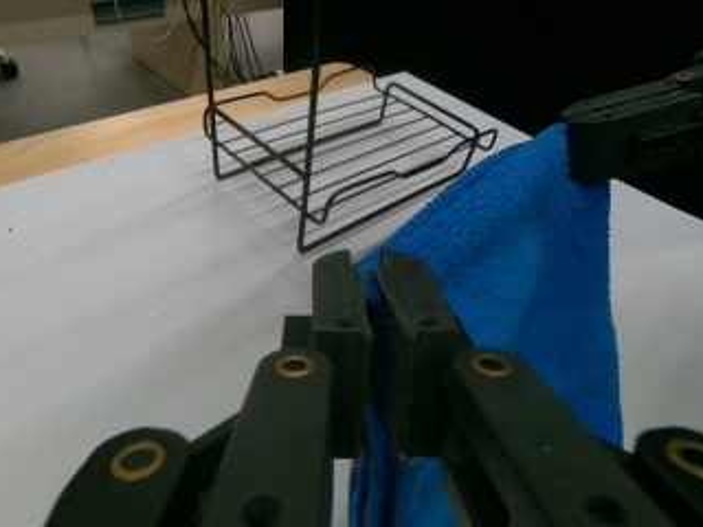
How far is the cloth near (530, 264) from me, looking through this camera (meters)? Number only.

0.160

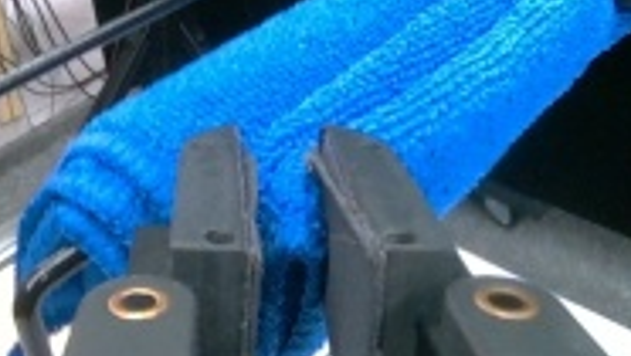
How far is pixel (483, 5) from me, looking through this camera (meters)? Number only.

0.160

